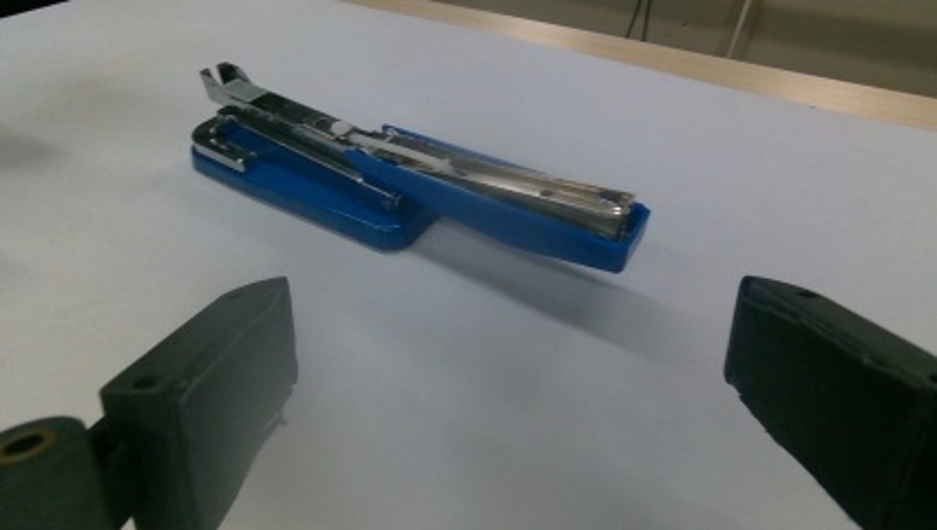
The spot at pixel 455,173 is 3 centimeters above the work surface.
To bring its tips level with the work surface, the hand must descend 5 centimeters.
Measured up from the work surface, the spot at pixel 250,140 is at 2 centimeters.
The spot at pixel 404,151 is 3 centimeters above the work surface.
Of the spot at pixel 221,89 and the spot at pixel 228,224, the spot at pixel 228,224 is lower.
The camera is 13 centimeters above the work surface.
